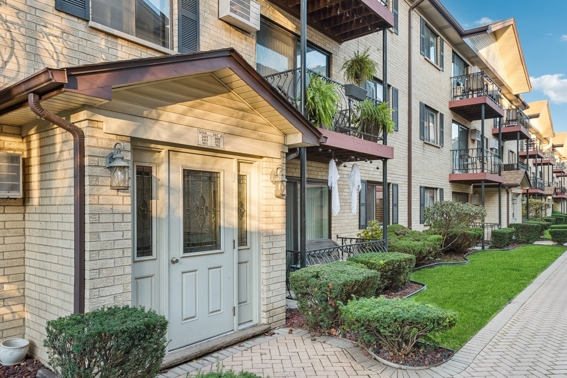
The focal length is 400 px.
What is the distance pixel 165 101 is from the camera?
16.2 feet

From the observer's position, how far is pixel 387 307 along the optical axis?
5146mm

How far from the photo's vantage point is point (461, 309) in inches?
297

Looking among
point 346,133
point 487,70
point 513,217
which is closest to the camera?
point 346,133

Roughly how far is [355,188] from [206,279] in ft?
19.0

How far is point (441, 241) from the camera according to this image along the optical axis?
13837mm

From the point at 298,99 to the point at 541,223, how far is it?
70.4ft

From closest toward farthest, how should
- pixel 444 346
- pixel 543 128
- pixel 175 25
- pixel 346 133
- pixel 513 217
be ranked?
1. pixel 444 346
2. pixel 175 25
3. pixel 346 133
4. pixel 513 217
5. pixel 543 128

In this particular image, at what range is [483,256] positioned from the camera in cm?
1510

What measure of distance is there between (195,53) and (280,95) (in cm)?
163

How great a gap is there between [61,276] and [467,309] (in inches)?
272

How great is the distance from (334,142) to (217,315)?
4.29 meters

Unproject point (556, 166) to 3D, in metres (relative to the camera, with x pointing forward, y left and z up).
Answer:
(50.51, -34.02, 2.63)

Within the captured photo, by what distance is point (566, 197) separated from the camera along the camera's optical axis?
53320mm

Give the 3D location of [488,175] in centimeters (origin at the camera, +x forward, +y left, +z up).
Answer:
(1860, -944, 56)

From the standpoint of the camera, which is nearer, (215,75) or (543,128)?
(215,75)

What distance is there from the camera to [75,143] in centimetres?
419

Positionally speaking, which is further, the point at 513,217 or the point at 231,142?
the point at 513,217

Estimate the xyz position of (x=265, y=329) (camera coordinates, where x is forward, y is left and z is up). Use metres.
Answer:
(6.14, 0.28, -2.22)

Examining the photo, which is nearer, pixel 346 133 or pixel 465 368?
pixel 465 368

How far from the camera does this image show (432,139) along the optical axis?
57.0ft

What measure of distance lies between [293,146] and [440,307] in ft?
14.1

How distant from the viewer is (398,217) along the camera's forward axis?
14.7m
